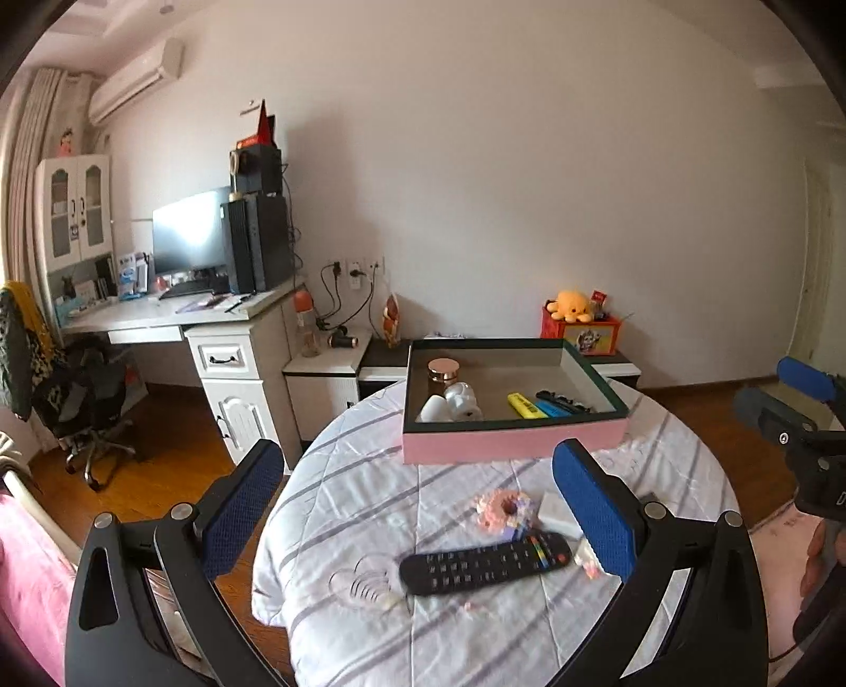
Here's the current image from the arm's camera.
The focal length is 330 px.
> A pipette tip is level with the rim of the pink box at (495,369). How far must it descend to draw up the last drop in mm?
48 mm
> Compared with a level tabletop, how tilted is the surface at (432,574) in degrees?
4 degrees
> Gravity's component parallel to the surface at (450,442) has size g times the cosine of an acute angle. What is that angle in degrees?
4 degrees
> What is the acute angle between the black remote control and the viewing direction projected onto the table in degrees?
80 degrees
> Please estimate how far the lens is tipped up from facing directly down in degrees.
66 degrees
